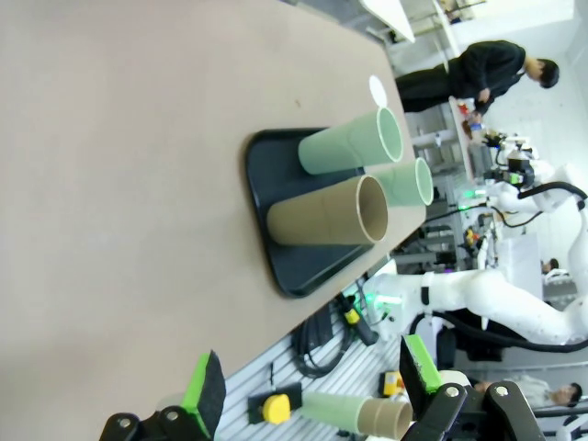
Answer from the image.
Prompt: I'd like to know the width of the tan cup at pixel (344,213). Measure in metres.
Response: I'd say 0.073 metres.

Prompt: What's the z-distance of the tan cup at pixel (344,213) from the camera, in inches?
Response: Its depth is about 15.3 inches.

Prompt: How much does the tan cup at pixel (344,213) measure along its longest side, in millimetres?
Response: My estimate is 168 millimetres.

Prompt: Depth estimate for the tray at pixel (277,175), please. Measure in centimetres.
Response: Roughly 51.6 centimetres from the viewpoint.

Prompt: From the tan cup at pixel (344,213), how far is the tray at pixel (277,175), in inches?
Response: About 6.6 inches, straight-line.

